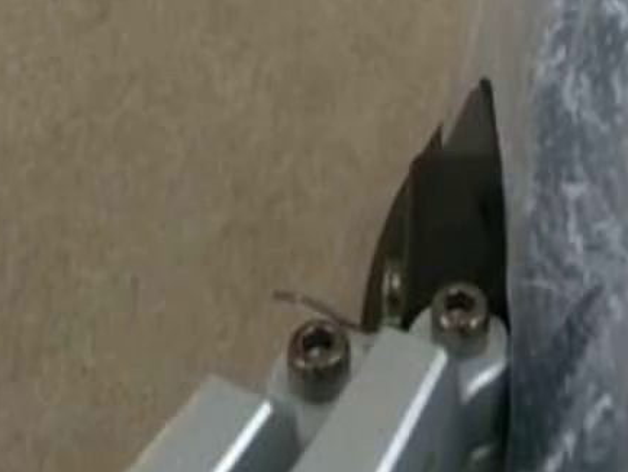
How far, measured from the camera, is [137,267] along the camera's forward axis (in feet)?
1.35

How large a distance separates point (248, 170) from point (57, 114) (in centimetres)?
11.1

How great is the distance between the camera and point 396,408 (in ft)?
0.27

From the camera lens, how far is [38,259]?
0.41 m

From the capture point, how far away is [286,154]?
1.418ft

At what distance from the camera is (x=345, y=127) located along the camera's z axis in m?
0.44

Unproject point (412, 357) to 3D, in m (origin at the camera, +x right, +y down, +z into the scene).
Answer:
(0.012, 0.011, 0.088)

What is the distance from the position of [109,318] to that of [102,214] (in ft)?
0.15

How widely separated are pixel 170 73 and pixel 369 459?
0.39m

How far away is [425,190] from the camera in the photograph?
0.12 m

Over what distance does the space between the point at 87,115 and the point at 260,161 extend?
0.329ft

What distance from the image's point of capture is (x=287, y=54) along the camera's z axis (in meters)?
0.45

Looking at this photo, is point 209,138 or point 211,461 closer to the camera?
point 211,461

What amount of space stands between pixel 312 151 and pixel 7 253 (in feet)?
0.55

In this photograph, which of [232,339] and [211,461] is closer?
[211,461]

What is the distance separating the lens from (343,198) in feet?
1.40

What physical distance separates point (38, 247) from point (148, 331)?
6.9cm

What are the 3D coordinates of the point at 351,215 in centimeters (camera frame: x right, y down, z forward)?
(2.4, -0.9, 42.3)

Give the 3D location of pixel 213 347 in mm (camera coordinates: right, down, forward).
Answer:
(-51, 44, 402)

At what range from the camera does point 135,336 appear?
0.40 m
